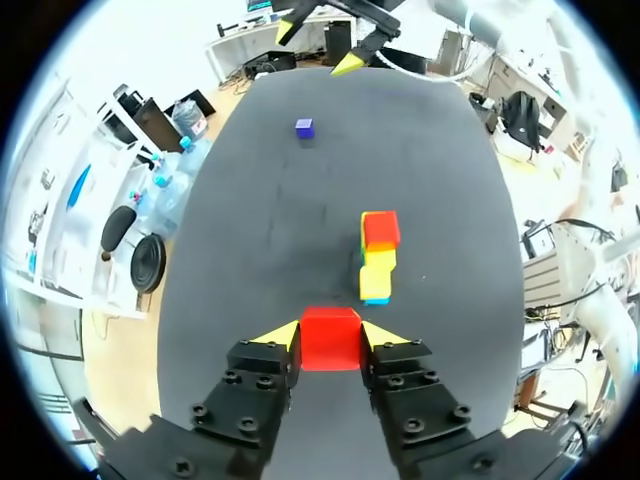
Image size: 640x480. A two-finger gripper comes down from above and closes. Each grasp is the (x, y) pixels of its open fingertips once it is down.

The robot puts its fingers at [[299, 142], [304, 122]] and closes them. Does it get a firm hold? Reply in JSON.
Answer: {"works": true}

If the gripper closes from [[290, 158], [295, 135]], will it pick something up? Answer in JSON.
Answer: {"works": false, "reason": "finger_hits_object"}

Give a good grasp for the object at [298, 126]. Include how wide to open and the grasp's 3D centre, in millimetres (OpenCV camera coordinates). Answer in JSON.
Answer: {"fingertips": [[293, 132], [318, 130]], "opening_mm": 53, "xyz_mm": [-47, -231, 387]}

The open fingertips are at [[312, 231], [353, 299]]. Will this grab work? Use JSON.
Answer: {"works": false, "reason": "misses"}

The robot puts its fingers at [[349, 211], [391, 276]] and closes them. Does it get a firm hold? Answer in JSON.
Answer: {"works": true}

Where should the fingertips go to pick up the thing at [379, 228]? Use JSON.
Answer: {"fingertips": [[352, 258], [403, 260]]}

